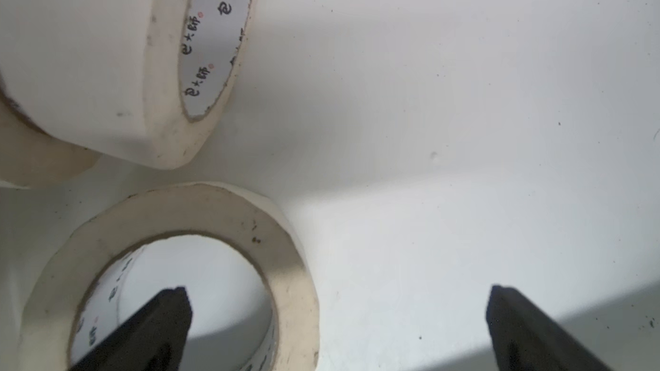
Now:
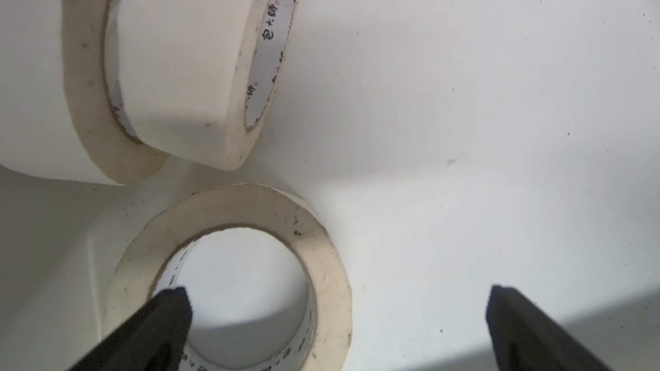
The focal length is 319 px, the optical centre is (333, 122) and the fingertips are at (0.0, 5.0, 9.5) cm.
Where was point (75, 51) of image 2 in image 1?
out of view
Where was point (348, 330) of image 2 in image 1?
[314, 348]
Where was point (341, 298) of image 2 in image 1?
[307, 312]
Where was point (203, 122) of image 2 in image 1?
[113, 110]
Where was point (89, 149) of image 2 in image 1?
out of view
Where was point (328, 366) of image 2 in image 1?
out of view
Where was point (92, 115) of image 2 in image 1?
out of view
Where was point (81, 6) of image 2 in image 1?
out of view
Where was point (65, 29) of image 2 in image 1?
out of view
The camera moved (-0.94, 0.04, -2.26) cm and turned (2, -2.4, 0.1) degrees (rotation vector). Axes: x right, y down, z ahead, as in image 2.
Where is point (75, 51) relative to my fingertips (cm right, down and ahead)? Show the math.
Match in image 1: out of view, so can't triangulate
Depth ≈ 9.6 cm
Right of the camera = (x - centre x) × depth / focal length = (75 - 333) × 9.6 / 319 = -7.8 cm
Down from the camera = (y - centre y) × depth / focal length = (51 - 122) × 9.6 / 319 = -2.1 cm
From the fingertips = (right, down, depth) - fingertips = (-7.8, -2.1, 9.6) - (0.0, 5.0, 9.5) = (-7.8, -7.1, 0.1) cm
Would the fingertips close on that exact spot? no
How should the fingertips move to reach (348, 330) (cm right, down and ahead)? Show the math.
Match in image 1: (314, 348)
Lens distortion: small
With the camera's turn undone = (314, 348) rotated by (-2, 2.4, -0.1) degrees = (327, 365)
Shift in y = 365 - 330 = 35 px
Pixels from centre = 365 - 122 = 243 px
Depth = (focal length × move down - pixels from centre × move ahead) / shift = (319 × 0.04 - 243 × (-2.26)) / 35 = (12.76 - (-549.18)) / 35 = 561.94 / 35 = 16.1 cm
Right of the camera ≈ 0.7 cm
Down from the camera ≈ 9.8 cm
From the fingertips = (right, down, depth) - fingertips = (0.7, 9.8, 16.1) - (0.0, 5.0, 9.5) = (0.7, 4.8, 6.6) cm
Would the fingertips close on that exact spot? no
